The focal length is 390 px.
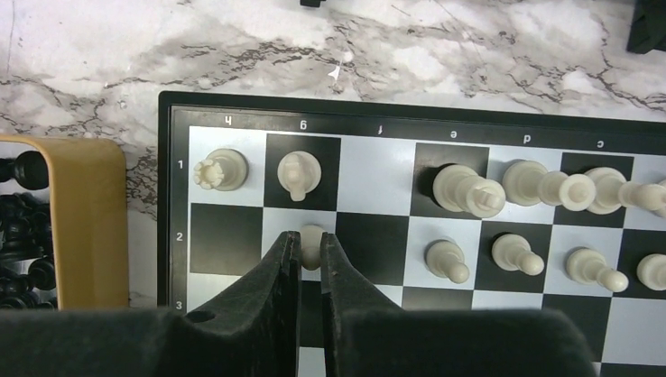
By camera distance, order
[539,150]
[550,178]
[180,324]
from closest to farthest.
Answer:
[180,324], [550,178], [539,150]

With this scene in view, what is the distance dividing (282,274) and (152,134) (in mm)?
117

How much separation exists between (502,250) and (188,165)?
13.9cm

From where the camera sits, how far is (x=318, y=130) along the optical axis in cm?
16.6

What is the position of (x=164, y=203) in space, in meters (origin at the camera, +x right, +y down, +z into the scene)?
(-0.073, 0.007, 0.169)

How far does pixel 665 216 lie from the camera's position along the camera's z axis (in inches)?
6.64

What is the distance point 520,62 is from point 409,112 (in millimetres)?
61

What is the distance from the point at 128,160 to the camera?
0.18 m

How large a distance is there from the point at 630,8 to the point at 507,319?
8.27 inches

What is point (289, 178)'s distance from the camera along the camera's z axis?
13.8cm

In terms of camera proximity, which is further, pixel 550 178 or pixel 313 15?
pixel 313 15

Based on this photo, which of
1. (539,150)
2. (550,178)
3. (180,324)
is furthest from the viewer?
(539,150)

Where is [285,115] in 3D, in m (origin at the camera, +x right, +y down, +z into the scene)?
(-0.020, -0.031, 0.165)

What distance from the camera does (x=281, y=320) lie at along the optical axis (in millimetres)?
86

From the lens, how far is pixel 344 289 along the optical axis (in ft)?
0.29

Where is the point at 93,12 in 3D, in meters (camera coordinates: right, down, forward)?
(-0.109, -0.080, 0.174)

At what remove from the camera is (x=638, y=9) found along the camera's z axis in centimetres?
17.7

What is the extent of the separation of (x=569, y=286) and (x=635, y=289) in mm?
30

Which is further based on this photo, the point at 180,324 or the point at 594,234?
the point at 594,234

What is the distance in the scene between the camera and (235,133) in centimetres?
16.5

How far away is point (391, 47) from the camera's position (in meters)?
0.18

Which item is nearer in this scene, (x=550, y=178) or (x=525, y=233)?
(x=550, y=178)

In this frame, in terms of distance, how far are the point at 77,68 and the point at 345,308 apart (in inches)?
6.86
